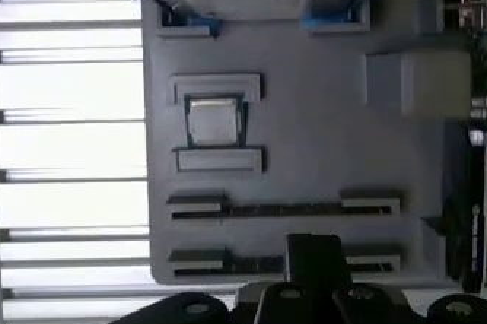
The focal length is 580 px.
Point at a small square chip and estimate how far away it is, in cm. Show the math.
Pixel: (215, 121)
Endpoints: (187, 121), (242, 121)
Apparent span = 242 − 187 = 55 px
Real span ≈ 3.5 cm
Depth = focal length × real span ÷ apparent span = 580 × 3.5 ÷ 55 = 36.9 cm
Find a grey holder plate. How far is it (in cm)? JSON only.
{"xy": [286, 118], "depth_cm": 37.0}
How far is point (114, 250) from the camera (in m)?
0.381
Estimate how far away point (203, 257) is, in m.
0.360
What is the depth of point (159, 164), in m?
0.369
